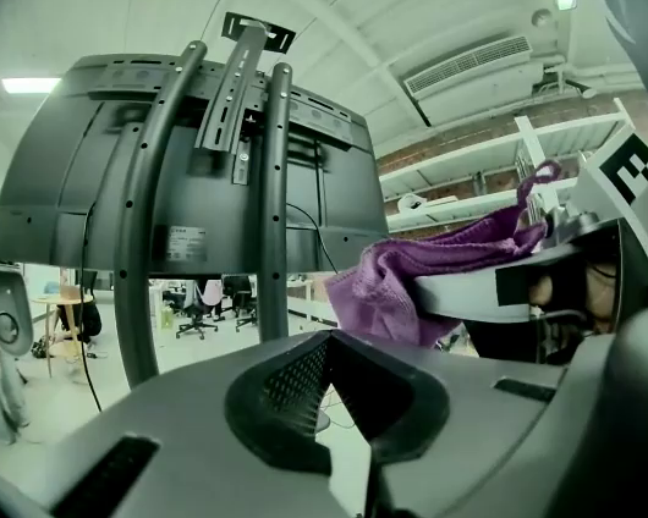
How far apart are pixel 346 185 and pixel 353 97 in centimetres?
194.3

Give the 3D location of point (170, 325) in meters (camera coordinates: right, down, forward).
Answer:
(-2.438, 1.111, 2.407)

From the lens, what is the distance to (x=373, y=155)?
0.645 meters

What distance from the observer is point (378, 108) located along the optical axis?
69.47 inches

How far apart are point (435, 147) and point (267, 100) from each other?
2327 millimetres

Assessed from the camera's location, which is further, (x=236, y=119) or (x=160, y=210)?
(x=236, y=119)

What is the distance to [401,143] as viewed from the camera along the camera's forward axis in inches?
82.24

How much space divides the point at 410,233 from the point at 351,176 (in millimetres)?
1693

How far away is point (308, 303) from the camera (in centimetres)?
306.0

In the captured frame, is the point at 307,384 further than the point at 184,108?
No

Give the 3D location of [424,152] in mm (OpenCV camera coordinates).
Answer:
(1270, -1322, 1920)

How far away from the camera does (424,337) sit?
11.6cm

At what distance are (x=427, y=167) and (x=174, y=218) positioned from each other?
1.840m

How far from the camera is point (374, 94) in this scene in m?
1.574

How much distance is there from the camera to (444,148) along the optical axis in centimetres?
174.1

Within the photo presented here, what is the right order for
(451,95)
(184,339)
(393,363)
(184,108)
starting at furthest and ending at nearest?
(184,339) > (451,95) > (184,108) > (393,363)

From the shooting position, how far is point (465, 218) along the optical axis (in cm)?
162.6

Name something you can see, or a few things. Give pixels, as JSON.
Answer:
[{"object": "cloth", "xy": [384, 290]}]
